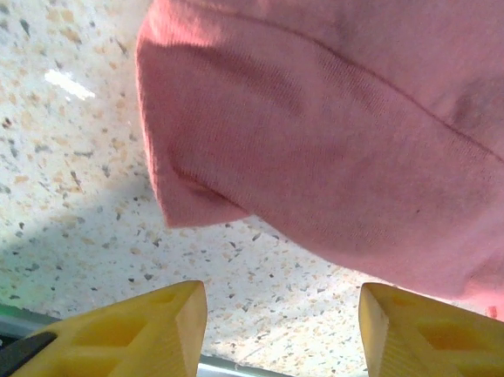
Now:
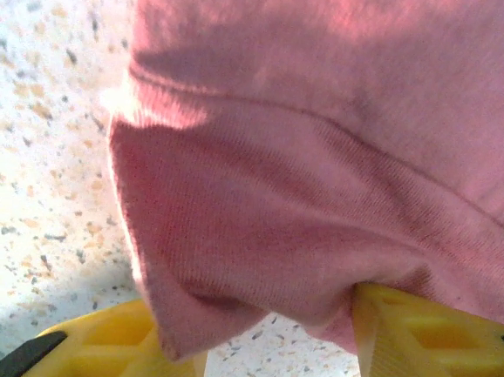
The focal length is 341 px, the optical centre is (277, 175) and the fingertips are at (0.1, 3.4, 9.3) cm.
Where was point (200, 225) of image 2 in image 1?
[204, 131]
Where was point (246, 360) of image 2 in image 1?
[247, 259]
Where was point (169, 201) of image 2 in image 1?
[182, 109]
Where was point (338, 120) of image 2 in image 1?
[323, 40]
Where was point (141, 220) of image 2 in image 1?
[156, 124]
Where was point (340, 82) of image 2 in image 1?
[325, 6]
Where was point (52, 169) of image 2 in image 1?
[81, 89]
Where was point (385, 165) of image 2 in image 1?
[360, 78]
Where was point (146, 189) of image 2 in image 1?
[163, 98]
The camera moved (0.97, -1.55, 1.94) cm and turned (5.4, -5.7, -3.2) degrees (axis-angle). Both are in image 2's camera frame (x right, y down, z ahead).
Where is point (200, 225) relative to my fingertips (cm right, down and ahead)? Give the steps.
In image 1: (204, 131)
Lens distortion: small
Corrected for the turn = (204, 131) rotated by (-5.4, 5.7, 3.2) degrees = (241, 161)
Shift in y = 161 - 225 = -64 px
Pixels from centre = 161 - 175 = -14 px
Depth = (focal length * move down - pixels from centre * move ahead) / shift = (341 * (-1.55) - (-14) * 1.94) / (-64) = (-528.55 - (-27.16)) / (-64) = -501.39 / (-64) = 7.8 cm
Right of the camera = (x - centre x) * depth / focal length = (200 - 277) * 7.8 / 341 = -1.8 cm
Down from the camera = (y - centre y) * depth / focal length = (225 - 175) * 7.8 / 341 = 1.1 cm
From the fingertips = (right, down, depth) - fingertips = (-1.8, 1.1, 7.8) - (0.1, 3.4, 9.3) = (-1.9, -2.3, -1.5) cm
If I closed now, would that point be between the fingertips? no
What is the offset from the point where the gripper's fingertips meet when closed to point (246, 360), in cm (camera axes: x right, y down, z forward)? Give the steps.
In image 1: (247, 259)
Lens distortion: small
Corrected for the turn = (247, 259) rotated by (-5.4, 5.7, 3.2) degrees = (275, 293)
Shift in y = 293 - 360 = -67 px
Pixels from centre = 293 - 175 = 118 px
Depth = (focal length * move down - pixels from centre * move ahead) / shift = (341 * (-1.55) - 118 * 1.94) / (-67) = (-528.55 - 228.92) / (-67) = -757.47 / (-67) = 11.3 cm
Right of the camera = (x - centre x) * depth / focal length = (246 - 277) * 11.3 / 341 = -1.0 cm
Down from the camera = (y - centre y) * depth / focal length = (360 - 175) * 11.3 / 341 = 6.1 cm
From the fingertips = (right, down, depth) - fingertips = (-1.0, 6.1, 11.3) - (0.1, 3.4, 9.3) = (-1.1, 2.7, 2.0) cm
If I closed now, would that point be between the fingertips? no
